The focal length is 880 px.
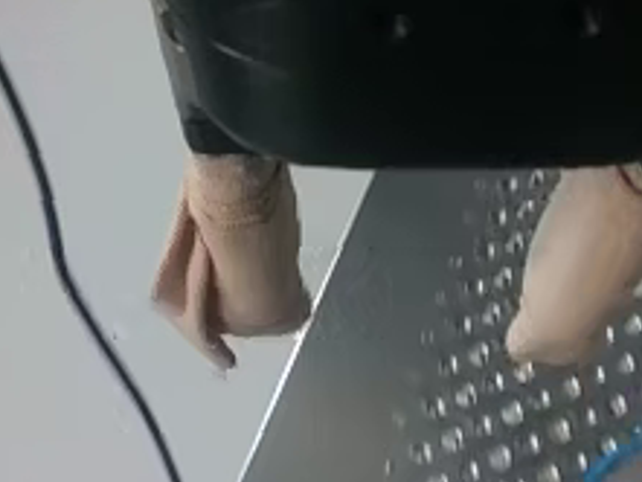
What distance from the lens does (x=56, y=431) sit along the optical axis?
1.185ft

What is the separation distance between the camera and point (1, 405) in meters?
0.366

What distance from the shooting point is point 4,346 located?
380 millimetres

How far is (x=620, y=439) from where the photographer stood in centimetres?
35.7

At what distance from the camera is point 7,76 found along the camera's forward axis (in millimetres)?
451

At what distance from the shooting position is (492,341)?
37.7 cm

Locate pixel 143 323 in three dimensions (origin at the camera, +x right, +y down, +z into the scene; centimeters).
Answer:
(-7.7, 3.6, 38.8)

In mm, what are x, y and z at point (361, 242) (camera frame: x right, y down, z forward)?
(19, 1, 402)

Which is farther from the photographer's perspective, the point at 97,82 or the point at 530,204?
the point at 97,82

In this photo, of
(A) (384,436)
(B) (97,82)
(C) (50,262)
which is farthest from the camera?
(B) (97,82)

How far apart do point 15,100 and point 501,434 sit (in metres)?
0.282

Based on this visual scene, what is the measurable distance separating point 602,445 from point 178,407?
175 mm

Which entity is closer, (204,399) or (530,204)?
(204,399)

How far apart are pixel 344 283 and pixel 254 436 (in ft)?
0.258

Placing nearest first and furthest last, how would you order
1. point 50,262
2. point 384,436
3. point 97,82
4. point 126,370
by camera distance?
1. point 384,436
2. point 126,370
3. point 50,262
4. point 97,82

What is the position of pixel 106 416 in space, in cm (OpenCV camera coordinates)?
(-8.7, 7.2, 36.4)

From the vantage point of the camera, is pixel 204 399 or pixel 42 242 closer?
pixel 204 399

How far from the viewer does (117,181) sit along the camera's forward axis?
0.429m

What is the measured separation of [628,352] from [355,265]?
12.5 cm

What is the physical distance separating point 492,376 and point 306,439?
3.28 inches

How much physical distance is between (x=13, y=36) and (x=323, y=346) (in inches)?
9.38

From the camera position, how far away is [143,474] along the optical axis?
349 mm

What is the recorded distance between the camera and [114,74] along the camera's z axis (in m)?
0.464
